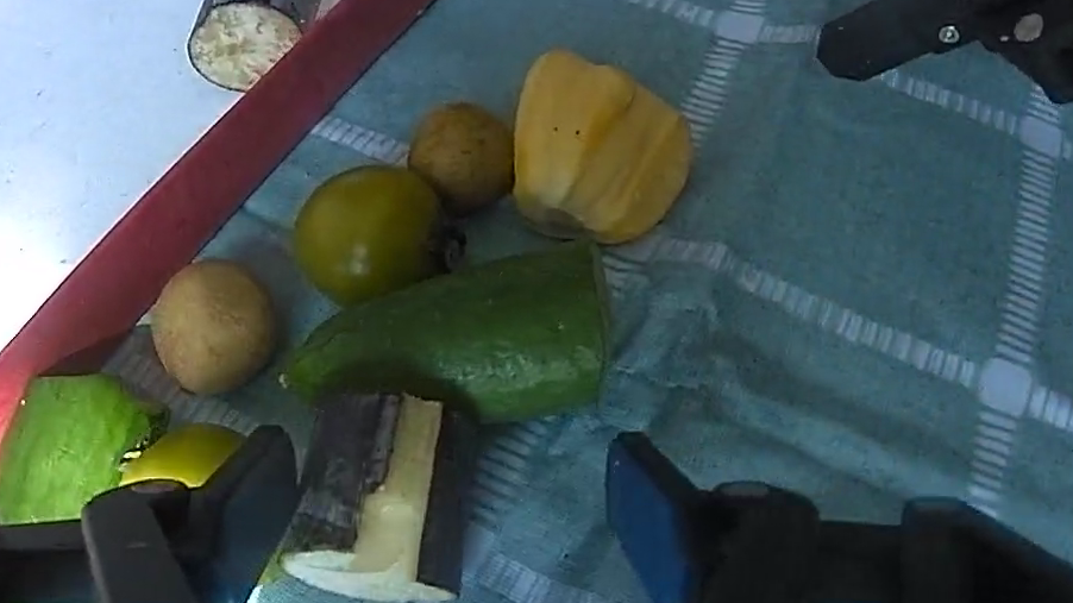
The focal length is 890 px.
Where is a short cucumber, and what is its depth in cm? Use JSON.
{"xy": [504, 339], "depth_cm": 17.2}
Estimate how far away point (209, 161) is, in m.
0.215
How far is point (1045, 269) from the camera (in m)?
0.196
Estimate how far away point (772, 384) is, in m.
0.187
